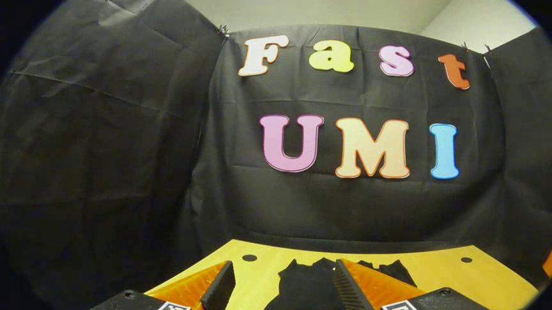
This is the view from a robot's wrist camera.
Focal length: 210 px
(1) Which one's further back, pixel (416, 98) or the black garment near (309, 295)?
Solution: Pixel (416, 98) is the more distant one.
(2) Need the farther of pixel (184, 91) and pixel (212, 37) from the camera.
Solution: Pixel (212, 37) is the farther one.
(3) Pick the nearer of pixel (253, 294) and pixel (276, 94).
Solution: Pixel (253, 294).
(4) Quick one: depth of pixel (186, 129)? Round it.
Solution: I'd say 0.94 m.
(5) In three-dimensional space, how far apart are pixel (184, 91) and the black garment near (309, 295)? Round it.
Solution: Roughly 1.06 m.
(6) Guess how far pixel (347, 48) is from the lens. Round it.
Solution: Around 0.86 m.
